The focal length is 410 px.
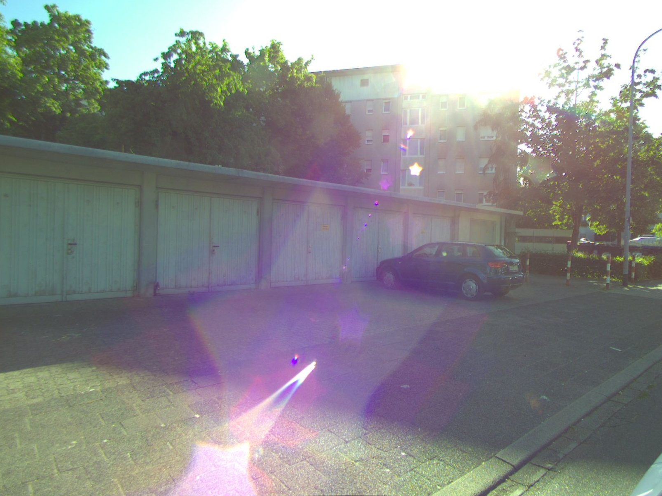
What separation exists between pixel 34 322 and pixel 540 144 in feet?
75.4

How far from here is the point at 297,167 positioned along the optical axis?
28.1 m

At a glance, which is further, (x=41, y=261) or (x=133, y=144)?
(x=133, y=144)

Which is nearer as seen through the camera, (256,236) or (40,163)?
(40,163)

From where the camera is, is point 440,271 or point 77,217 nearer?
point 77,217

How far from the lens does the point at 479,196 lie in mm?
34197

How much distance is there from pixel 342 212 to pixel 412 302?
414 cm

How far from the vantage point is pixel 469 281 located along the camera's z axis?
991 centimetres

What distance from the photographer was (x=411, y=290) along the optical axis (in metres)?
11.4

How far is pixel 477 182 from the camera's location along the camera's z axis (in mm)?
34153

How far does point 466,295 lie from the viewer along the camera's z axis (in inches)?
392

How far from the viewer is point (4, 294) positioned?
7563mm

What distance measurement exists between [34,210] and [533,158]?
18978 mm

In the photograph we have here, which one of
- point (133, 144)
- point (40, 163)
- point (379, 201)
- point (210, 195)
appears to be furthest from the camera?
point (133, 144)

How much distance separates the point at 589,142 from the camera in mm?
17709

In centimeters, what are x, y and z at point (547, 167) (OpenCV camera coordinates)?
(1046, -373, 1926)

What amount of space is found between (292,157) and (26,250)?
21.2 meters

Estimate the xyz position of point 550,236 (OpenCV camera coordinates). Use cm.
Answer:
(1780, -88, 3230)

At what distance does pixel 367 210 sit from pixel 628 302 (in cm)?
748

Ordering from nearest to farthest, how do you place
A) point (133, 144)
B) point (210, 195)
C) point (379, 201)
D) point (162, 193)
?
point (162, 193) → point (210, 195) → point (379, 201) → point (133, 144)

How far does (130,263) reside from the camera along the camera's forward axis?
8811 mm

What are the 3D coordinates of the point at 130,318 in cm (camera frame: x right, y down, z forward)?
(-334, 112, 705)

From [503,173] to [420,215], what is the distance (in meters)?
16.8
